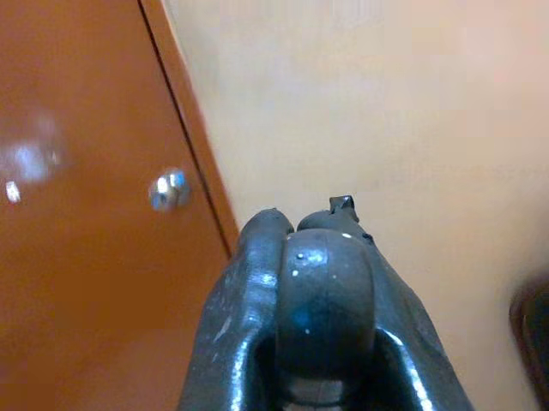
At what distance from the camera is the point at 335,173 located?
53.3cm

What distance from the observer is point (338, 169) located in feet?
1.742

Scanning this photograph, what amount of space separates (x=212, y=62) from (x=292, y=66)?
0.126 meters

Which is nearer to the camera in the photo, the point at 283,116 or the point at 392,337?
the point at 392,337

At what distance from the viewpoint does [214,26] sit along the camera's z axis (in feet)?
1.716

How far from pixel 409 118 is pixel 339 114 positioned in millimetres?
99

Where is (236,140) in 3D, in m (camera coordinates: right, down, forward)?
(-0.067, -0.096, 0.573)

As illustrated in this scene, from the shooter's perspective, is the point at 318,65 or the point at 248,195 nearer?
the point at 318,65

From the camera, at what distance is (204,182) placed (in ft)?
1.989

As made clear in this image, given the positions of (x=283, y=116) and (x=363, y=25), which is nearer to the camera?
(x=363, y=25)

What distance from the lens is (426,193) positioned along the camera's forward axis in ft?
1.743

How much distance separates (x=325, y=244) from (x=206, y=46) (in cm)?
54.7

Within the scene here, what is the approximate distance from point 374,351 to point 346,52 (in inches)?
19.68

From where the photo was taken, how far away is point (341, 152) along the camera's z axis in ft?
1.721

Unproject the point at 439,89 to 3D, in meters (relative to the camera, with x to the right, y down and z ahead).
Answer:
(0.225, -0.154, 0.492)

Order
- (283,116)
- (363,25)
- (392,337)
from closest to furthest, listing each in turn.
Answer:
(392,337)
(363,25)
(283,116)

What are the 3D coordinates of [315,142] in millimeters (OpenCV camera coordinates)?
(56, -86, 529)

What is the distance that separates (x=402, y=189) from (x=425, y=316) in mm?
491

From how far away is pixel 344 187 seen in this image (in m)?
0.539

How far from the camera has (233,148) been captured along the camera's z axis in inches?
22.72

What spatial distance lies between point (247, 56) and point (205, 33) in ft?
0.242

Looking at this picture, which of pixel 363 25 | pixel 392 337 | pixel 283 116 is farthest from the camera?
pixel 283 116

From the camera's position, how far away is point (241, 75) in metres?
0.538
